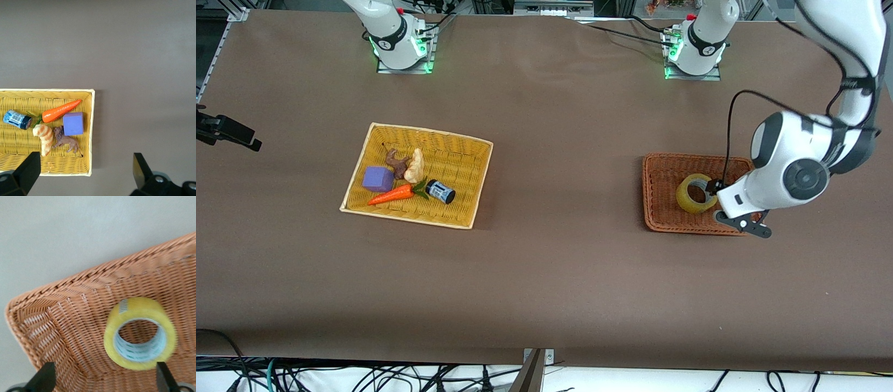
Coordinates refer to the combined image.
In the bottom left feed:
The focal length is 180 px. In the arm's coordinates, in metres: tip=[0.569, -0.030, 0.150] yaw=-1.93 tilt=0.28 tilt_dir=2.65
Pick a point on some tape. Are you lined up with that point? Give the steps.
Tape: at (141, 333)
Where the gripper would land: (113, 315)
Gap right in the image ≈ 0.047 m
Gap up in the image ≈ -0.058 m
Image right, in the arm's axes = (cos(yaw), sin(yaw)) = (cos(-1.93), sin(-1.93)) = (-0.352, -0.936)
Image up, in the arm's axes = (-sin(yaw), cos(yaw)) = (0.936, -0.352)
Move = gap right * image right + gap up * image up = 0.047 * (-0.352, -0.936) + (-0.058) * (0.936, -0.352) = (-0.071, -0.024) m
Goal = tip + move = (0.569, -0.030) + (-0.071, -0.024) = (0.498, -0.054) m
Length of the move = sqrt((-0.071)^2 + (-0.024)^2) = 0.075 m
Lined up (within 0.02 m)? 0.075 >= 0.02, so no
